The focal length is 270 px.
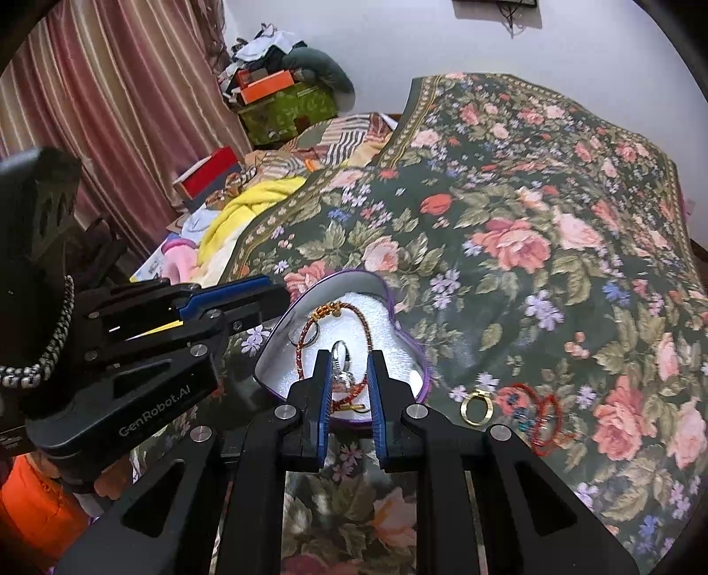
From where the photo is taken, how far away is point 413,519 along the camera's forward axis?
10.9 centimetres

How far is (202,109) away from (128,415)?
187.3cm

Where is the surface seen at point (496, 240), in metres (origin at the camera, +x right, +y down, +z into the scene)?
(0.114, -0.040, 0.182)

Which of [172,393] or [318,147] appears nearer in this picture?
[172,393]

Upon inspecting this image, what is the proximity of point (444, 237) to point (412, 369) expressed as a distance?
0.11 meters

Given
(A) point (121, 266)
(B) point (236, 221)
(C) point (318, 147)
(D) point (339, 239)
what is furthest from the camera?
(A) point (121, 266)

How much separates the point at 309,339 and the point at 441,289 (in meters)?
0.10

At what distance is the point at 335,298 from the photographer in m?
0.19

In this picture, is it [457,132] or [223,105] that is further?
[223,105]

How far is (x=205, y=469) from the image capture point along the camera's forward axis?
52mm

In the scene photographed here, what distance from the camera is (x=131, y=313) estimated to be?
0.366ft

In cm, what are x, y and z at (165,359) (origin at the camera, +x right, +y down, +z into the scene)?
(-6.6, 2.5, 8.3)

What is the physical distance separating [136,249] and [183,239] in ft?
3.89

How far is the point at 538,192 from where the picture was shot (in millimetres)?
206

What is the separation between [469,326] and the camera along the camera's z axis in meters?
0.17

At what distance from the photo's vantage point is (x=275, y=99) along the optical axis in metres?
1.16

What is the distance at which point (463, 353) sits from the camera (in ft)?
0.54

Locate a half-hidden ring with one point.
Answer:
(341, 361)
